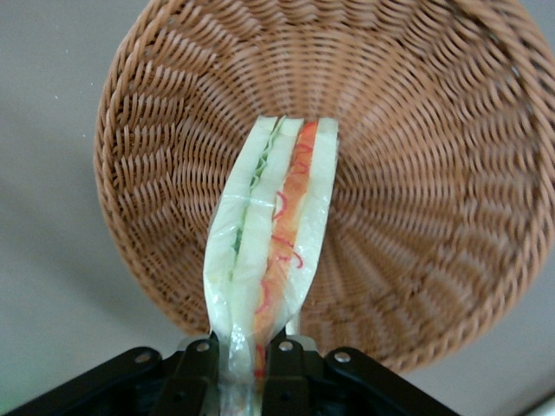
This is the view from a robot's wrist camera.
The surface at column 298, row 81 is at a depth of 22.8 centimeters.
The sandwich located at column 273, row 251 is at a depth of 14.4 centimeters.
The surface at column 506, row 299 is at a depth of 20.8 centimeters.
The surface at column 416, row 315 is at a depth of 24.7 centimeters.
The surface at column 420, row 139 is at a depth of 22.5 centimeters.
The surface at column 111, row 169 is at a depth of 23.1 centimeters.
Between the surface at column 117, row 104 and the surface at column 336, row 181, the one closer to the camera is the surface at column 117, row 104.
